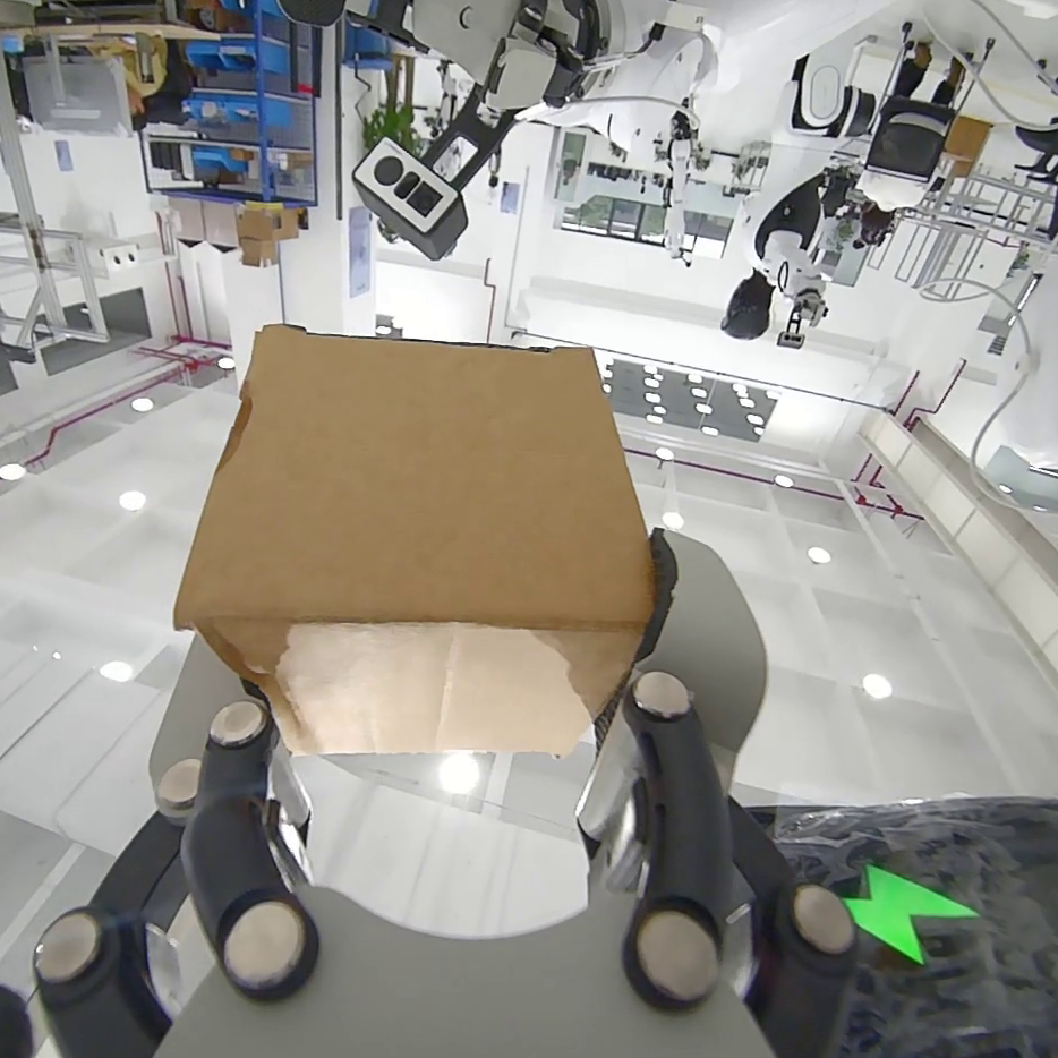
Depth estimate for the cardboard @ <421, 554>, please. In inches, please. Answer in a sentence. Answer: The estimated depth of the cardboard @ <421, 554> from the camera is 3.7 inches.
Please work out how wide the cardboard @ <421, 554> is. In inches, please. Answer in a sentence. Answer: The cardboard @ <421, 554> is approximately 3.1 inches in width.
